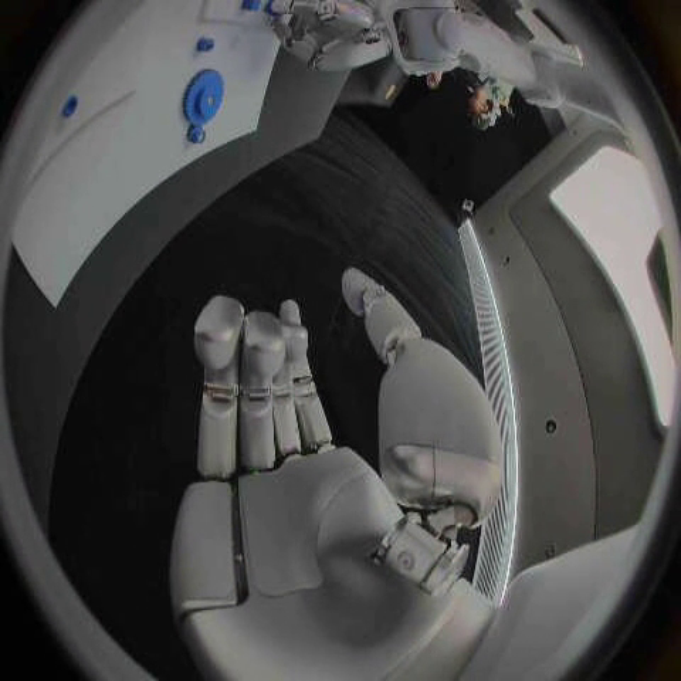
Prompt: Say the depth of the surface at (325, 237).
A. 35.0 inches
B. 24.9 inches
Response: A. 35.0 inches

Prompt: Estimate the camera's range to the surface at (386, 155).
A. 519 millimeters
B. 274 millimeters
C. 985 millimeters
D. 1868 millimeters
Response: D. 1868 millimeters

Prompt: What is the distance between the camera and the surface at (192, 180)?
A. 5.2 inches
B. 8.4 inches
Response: B. 8.4 inches

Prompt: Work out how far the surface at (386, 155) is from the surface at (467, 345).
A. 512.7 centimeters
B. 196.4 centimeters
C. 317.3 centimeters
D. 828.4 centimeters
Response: B. 196.4 centimeters

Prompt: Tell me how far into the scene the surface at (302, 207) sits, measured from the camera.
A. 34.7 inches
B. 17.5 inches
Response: A. 34.7 inches

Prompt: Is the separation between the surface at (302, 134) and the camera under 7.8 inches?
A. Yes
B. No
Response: B. No

